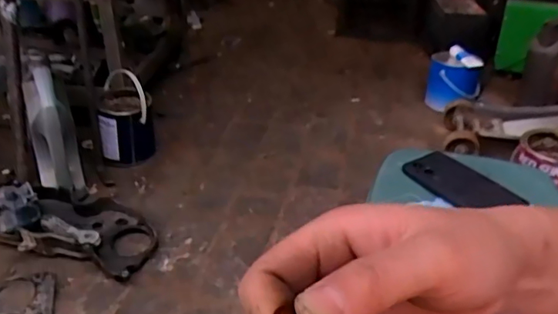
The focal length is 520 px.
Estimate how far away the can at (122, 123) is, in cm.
136.7
